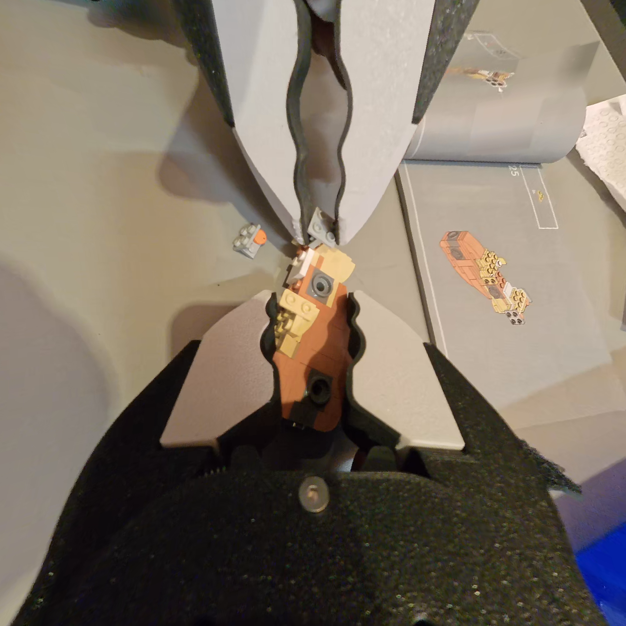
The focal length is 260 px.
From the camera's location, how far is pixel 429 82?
0.083m

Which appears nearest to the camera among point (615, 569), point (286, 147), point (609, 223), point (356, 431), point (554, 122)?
point (356, 431)

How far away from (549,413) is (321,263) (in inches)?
6.54

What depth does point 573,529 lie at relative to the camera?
147mm

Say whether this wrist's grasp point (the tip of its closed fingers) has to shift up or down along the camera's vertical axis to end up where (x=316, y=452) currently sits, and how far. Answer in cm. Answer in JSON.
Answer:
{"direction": "down", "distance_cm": 8.1}

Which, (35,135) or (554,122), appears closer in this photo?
(35,135)

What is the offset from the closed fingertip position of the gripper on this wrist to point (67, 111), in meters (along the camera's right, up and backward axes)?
(-0.147, 0.111, -0.013)

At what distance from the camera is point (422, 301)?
16.7 centimetres

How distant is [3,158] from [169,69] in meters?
0.113

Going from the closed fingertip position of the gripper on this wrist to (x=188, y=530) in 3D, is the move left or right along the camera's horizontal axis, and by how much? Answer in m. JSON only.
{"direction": "left", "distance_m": 0.021}

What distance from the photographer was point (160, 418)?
2.63 inches

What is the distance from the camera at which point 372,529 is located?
1.78 inches

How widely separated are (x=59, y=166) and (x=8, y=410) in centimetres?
13.1

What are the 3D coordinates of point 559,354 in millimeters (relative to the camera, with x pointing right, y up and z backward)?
(161, -27, -171)

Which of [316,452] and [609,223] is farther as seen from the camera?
[609,223]

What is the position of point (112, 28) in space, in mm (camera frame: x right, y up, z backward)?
(-135, 192, -177)

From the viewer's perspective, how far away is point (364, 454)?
13.5 cm

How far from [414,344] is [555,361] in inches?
5.70

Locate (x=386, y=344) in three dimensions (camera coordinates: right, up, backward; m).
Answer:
(0.026, -0.011, -0.092)

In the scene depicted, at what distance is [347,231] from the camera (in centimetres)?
12.1

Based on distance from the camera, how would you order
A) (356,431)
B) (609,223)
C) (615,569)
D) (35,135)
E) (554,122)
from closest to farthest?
(356,431) < (615,569) < (35,135) < (554,122) < (609,223)

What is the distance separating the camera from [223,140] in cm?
17.1

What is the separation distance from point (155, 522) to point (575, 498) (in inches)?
8.64

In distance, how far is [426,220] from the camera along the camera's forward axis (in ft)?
0.587

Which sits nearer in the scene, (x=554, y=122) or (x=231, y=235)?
(x=231, y=235)

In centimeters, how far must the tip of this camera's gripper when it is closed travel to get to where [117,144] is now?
14.9

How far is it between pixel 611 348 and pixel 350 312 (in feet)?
0.656
